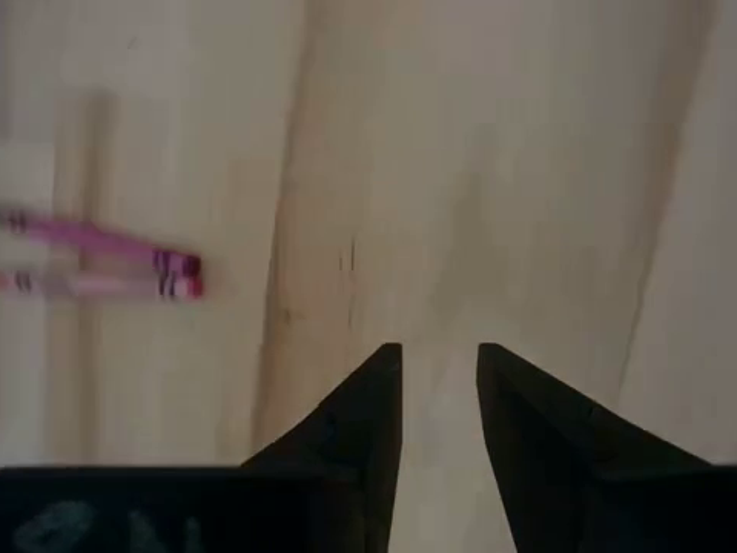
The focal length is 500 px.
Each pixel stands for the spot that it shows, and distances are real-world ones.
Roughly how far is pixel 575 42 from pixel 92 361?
0.733 feet

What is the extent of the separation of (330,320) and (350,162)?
0.060m

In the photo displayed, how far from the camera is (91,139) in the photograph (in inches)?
7.89

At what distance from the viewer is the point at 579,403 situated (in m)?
0.074

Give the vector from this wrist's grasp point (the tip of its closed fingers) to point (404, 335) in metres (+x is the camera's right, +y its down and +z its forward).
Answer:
(-0.003, 0.003, 0.081)

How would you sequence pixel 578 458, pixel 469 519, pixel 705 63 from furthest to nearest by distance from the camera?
pixel 469 519, pixel 705 63, pixel 578 458

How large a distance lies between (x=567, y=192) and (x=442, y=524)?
138 millimetres

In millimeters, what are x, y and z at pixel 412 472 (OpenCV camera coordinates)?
(17, 78, 196)

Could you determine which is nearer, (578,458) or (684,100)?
(578,458)

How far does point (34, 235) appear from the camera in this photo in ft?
0.674

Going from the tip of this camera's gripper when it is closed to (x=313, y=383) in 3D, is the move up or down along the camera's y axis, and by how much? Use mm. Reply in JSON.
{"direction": "down", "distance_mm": 22}

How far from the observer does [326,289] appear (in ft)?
0.630

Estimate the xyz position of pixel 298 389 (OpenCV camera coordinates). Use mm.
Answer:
(-27, 45, 199)

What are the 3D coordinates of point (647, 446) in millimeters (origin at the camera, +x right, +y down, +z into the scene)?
(35, 21, 60)

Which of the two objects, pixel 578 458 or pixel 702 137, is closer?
pixel 578 458

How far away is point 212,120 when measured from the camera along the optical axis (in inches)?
7.53

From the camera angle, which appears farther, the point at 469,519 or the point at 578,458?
the point at 469,519

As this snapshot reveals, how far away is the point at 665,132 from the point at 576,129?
0.030 meters

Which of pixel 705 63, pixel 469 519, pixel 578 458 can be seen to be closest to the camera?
pixel 578 458

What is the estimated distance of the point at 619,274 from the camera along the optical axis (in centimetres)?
17.3

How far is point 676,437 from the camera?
176mm

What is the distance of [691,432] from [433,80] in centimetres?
16.0

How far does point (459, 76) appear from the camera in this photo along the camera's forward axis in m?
0.174

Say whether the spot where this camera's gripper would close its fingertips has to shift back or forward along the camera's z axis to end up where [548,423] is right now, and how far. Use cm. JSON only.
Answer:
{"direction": "back", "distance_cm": 4.1}

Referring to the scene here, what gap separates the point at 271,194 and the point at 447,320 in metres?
0.082

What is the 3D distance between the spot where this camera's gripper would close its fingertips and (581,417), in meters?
0.042

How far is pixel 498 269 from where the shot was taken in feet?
0.591
